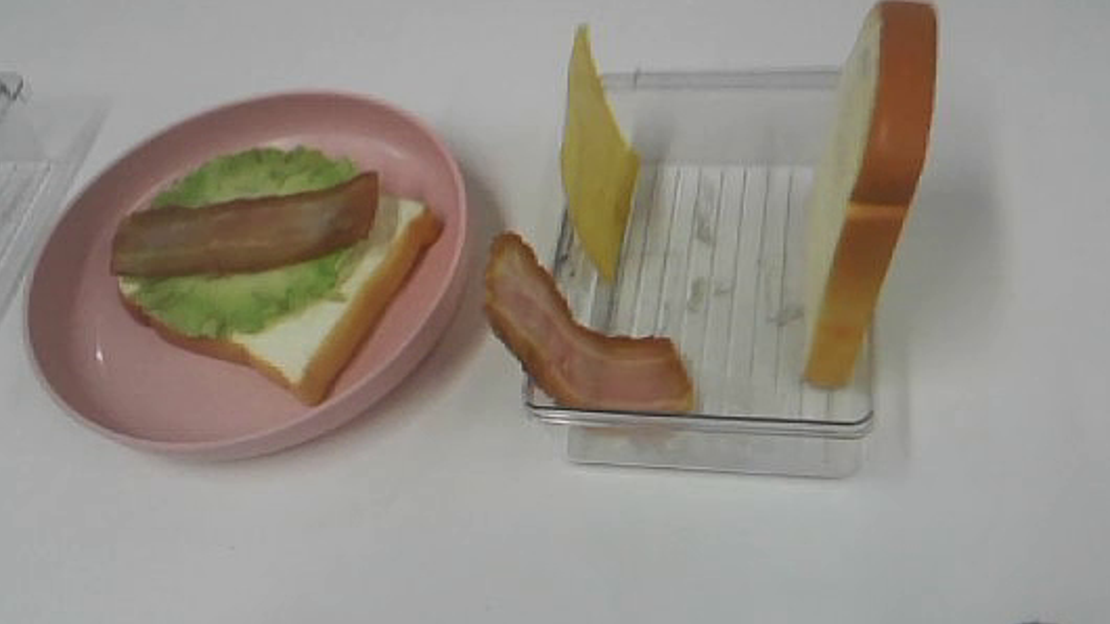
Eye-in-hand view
> Tallying items from right to left across the image, does the bread slice located at (866,179) get tallied before the bacon strip located at (246,235)?
Yes.
> In a pixel editor, which arrow, left or right, would you hold to drag a marker placed on the bacon strip located at (246,235) over to the bread slice located at (866,179)?
Right.
> If the plate located at (162,398) were pushed a little toward the right edge of the frame, would it get farther from the centre?
No.
